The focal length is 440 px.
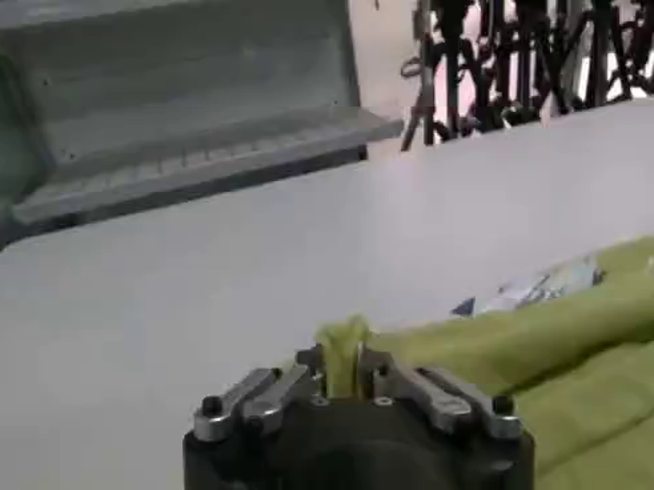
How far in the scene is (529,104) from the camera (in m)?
1.342

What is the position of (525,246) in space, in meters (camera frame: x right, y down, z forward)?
(0.160, 0.002, 0.357)

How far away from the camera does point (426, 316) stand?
29.3 cm

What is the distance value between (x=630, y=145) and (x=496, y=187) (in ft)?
0.664

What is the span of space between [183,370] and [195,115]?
3.712 ft

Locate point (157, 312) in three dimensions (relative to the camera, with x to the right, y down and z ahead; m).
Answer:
(-0.134, 0.053, 0.344)

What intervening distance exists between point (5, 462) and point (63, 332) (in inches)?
4.87

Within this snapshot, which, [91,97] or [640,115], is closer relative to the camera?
[640,115]

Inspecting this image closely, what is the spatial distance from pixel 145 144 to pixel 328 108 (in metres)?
0.547

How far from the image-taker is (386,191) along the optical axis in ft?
1.683

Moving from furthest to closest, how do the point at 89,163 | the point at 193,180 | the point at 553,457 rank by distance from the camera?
the point at 89,163 > the point at 193,180 > the point at 553,457

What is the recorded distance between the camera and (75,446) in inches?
9.11

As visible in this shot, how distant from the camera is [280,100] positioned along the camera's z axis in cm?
133.4

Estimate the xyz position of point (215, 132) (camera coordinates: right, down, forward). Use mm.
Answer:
(-325, -326, 1268)

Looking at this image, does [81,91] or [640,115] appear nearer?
[640,115]

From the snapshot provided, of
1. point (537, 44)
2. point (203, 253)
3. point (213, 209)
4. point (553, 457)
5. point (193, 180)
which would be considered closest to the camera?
point (553, 457)

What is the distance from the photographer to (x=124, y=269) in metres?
0.422

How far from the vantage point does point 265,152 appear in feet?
3.378

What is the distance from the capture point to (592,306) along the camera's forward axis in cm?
24.3

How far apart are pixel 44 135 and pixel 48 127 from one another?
0.96 inches

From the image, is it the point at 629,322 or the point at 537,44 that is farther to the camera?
the point at 537,44

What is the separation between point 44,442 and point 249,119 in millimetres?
1198

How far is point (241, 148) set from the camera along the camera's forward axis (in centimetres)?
107.7
